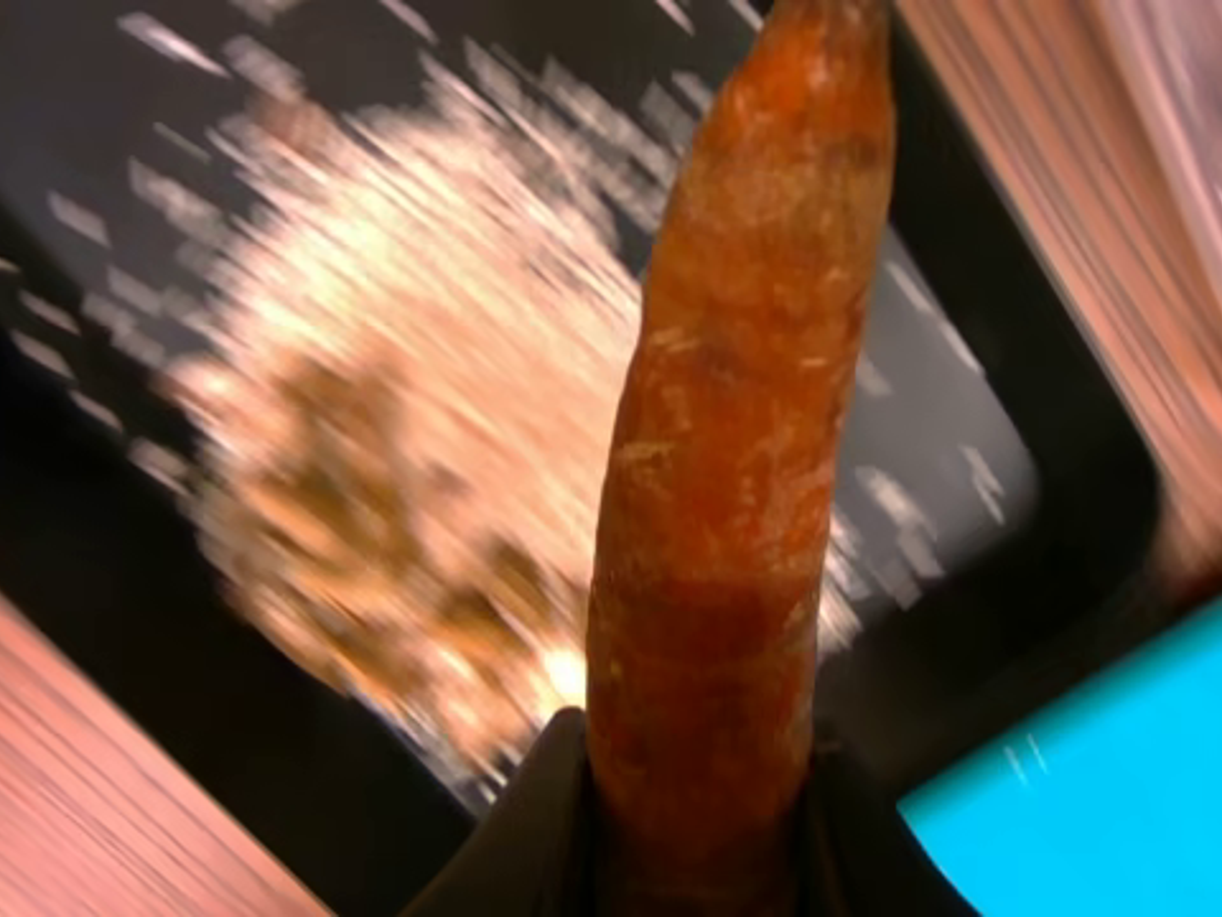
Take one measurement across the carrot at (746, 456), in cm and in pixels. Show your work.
Physical size ≈ 2.0 cm
Edges: (613, 438), (833, 468)
Size in pixels = √((833 − 613)² + (468 − 438)²) = 222 px
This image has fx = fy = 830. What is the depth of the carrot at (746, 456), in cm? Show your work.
Depth = focal length × physical size ÷ size in pixels = 830 × 2.0 ÷ 222 = 7.5 cm
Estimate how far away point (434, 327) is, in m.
0.17
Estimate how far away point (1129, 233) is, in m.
0.18
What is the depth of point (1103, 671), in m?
0.20
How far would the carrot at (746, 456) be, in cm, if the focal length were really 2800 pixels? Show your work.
Depth = focal length × physical size ÷ size in pixels = 2800 × 2.0 ÷ 222 = 25.2 cm
